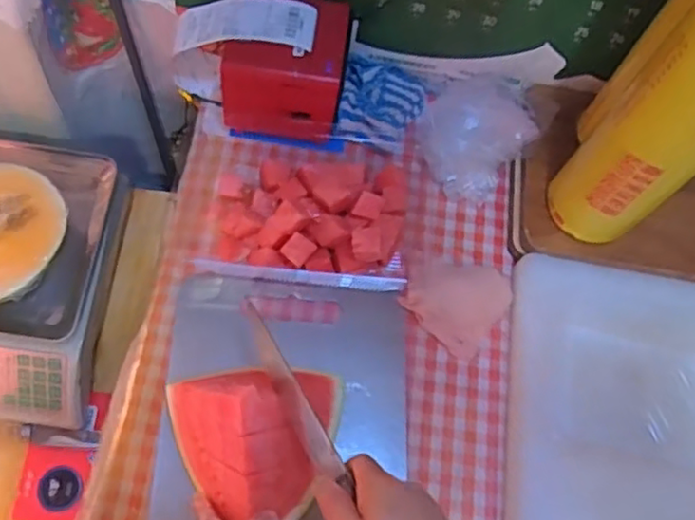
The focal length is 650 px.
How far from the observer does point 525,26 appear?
0.737m

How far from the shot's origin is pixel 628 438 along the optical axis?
0.639 metres

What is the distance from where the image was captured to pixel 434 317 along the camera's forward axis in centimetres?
68.2

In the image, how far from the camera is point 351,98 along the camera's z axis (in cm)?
75.5

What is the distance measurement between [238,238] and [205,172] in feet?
0.333

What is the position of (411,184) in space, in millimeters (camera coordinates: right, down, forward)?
(71, -86, 755)

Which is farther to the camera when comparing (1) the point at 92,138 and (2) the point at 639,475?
(1) the point at 92,138

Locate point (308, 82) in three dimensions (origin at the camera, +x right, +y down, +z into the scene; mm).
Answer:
(-42, -181, 662)

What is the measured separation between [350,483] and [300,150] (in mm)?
423

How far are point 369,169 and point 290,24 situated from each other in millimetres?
183

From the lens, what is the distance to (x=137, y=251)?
2.899ft

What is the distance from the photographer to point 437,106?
29.96 inches

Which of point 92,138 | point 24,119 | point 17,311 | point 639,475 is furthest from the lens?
point 92,138

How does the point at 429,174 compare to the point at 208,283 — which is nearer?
the point at 208,283

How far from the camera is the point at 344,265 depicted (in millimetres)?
680

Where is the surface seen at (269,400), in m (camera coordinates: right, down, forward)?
(-0.066, 0.117, 0.530)

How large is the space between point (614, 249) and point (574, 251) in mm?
38

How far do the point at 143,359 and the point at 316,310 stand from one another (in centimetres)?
18.4

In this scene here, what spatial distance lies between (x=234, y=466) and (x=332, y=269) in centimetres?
23.0

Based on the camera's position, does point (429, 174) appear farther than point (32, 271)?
Yes

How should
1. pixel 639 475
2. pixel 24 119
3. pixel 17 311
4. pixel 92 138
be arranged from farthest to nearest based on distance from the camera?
pixel 92 138, pixel 24 119, pixel 17 311, pixel 639 475

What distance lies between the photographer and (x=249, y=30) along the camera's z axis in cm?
66.4

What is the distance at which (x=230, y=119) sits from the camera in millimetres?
717
